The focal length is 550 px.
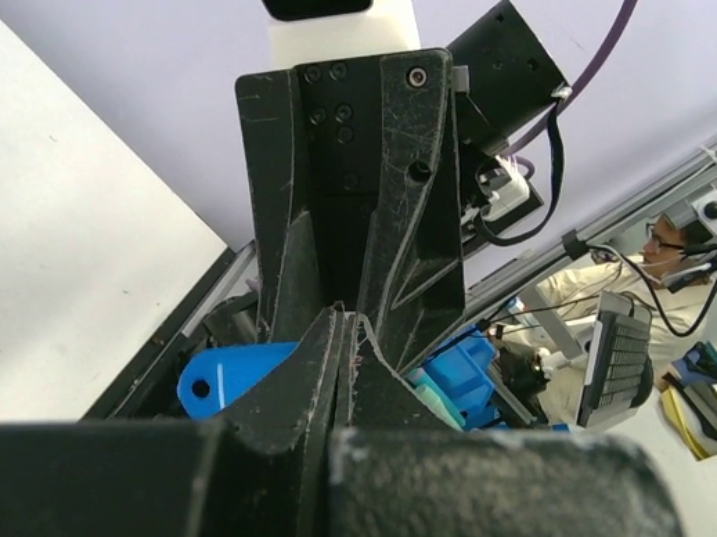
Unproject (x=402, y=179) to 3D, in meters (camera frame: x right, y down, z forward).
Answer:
(0.014, -0.029, 0.176)

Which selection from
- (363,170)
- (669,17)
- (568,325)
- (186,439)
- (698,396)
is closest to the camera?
(186,439)

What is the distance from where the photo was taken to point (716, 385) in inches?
97.58

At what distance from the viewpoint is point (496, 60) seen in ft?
0.825

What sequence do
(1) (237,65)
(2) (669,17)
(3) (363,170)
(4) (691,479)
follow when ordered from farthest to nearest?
1. (4) (691,479)
2. (1) (237,65)
3. (2) (669,17)
4. (3) (363,170)

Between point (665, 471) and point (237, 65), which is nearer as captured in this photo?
point (237, 65)

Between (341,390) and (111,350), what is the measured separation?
1.775 ft

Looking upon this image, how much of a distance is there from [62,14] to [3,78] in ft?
0.508

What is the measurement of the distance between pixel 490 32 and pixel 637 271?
55.5 cm

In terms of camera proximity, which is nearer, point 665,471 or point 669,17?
point 669,17

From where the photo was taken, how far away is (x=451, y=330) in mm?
202

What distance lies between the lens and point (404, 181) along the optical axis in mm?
175

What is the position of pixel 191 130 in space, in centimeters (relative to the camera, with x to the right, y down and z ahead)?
(-24.7, -20.4, 80.4)

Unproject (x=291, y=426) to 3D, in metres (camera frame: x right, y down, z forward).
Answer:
(-0.009, 0.022, 0.074)

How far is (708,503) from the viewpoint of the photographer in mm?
2102

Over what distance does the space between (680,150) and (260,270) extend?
716 millimetres

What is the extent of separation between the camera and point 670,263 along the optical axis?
26.66 inches

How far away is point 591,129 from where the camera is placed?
0.711 m

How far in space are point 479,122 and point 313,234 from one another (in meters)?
0.118

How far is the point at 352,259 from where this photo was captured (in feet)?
0.675

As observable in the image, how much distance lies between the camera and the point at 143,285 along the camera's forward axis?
64.9 centimetres

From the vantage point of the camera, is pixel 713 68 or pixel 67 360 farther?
pixel 713 68

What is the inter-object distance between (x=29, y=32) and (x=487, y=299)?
0.770 m
